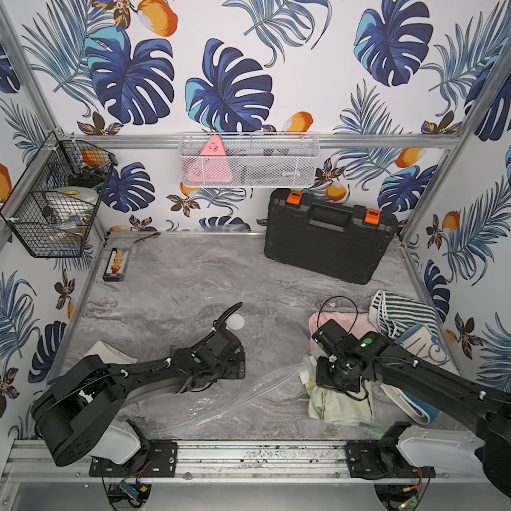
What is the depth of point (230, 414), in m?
0.822
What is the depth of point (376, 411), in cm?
83.3
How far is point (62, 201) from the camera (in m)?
0.809
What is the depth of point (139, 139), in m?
0.941
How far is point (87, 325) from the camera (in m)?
0.993
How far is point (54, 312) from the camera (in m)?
0.985
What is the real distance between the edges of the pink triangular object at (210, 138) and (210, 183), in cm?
12.3
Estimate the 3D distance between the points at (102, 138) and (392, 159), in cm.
90.4
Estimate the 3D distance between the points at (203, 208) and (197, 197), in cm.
5.0
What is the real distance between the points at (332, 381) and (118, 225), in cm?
96.2
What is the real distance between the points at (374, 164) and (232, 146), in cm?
46.8
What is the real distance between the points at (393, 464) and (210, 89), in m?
0.984
